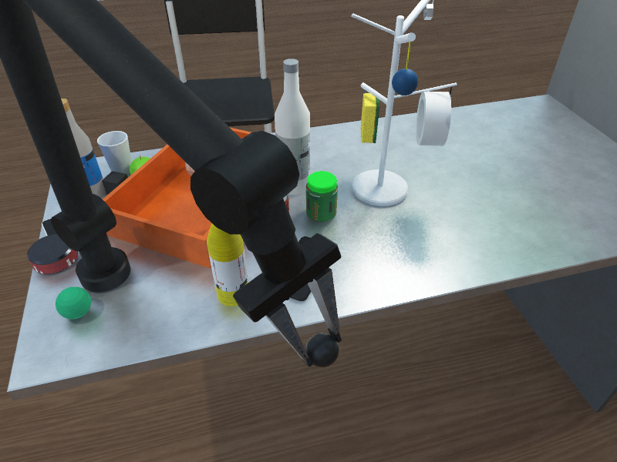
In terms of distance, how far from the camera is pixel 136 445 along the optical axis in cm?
147.2

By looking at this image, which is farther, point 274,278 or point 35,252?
point 35,252

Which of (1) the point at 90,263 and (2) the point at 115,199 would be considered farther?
(2) the point at 115,199

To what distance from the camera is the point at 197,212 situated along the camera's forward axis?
42.17 inches

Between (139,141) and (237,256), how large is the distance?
2207mm

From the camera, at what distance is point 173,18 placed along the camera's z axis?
2.094 meters

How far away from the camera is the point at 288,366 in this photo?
167.3cm

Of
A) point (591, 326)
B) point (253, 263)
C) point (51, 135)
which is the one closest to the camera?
point (51, 135)

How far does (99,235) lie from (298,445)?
0.960 meters

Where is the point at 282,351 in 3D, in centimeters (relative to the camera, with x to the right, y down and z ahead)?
(-9.2, 42.9, 172.0)

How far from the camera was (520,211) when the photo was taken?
1079 mm

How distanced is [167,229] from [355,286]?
37.3 cm

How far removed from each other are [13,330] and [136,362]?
1290 mm

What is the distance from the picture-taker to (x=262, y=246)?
1.565 feet

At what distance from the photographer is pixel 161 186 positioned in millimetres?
1143

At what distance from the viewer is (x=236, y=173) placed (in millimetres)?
419

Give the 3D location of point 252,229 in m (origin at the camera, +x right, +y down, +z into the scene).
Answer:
(-0.054, -0.002, 0.464)
